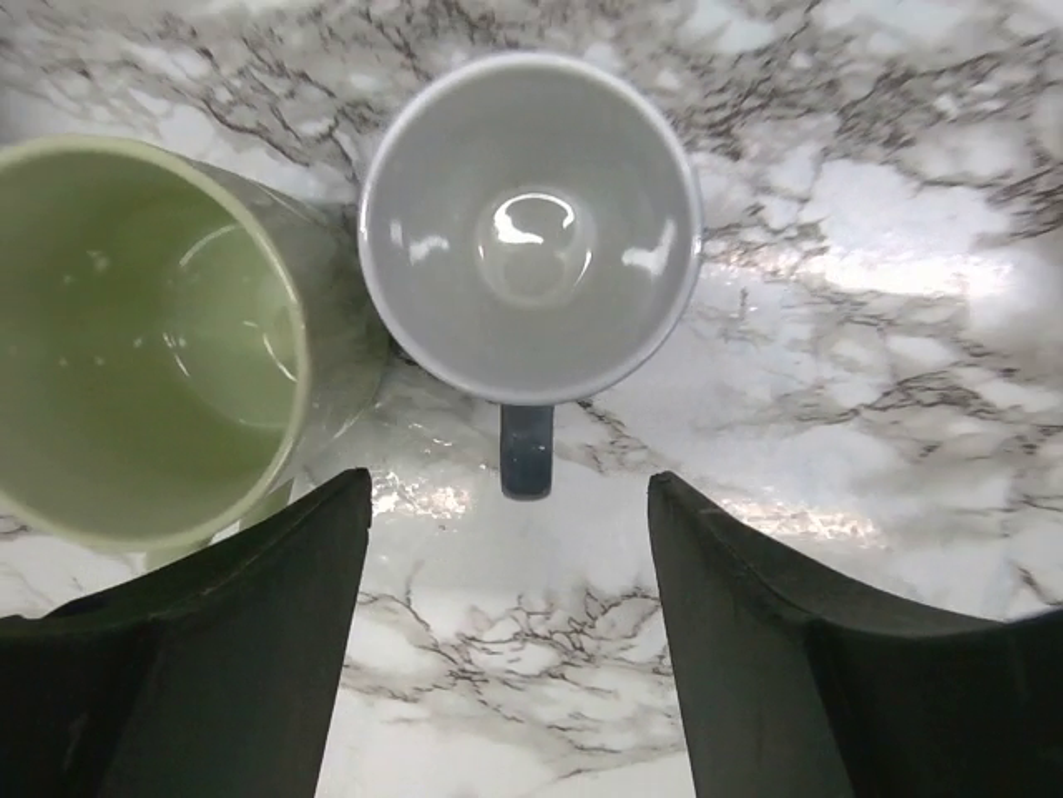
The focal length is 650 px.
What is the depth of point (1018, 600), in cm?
23.5
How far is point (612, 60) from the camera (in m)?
0.203
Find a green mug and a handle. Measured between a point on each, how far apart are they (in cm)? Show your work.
Green mug: at (193, 339), depth ≈ 21.5 cm
Handle: at (525, 456), depth ≈ 15.8 cm
Gap in the image plane ≈ 11.7 cm
Depth gap = 21.5 − 15.8 = 5.7 cm
Straight-line distance = √(gap in the image plane² + depth gap²) = √(11.7² + 5.7²) = 13.0 cm
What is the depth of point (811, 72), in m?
0.203
